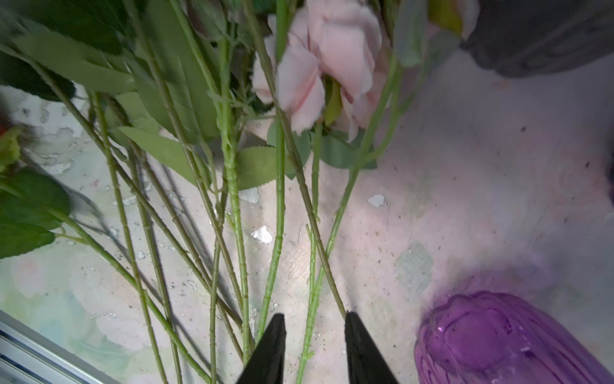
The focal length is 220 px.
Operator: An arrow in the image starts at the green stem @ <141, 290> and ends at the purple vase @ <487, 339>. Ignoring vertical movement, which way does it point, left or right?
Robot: right
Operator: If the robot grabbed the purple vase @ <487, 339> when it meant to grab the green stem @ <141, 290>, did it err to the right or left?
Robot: right
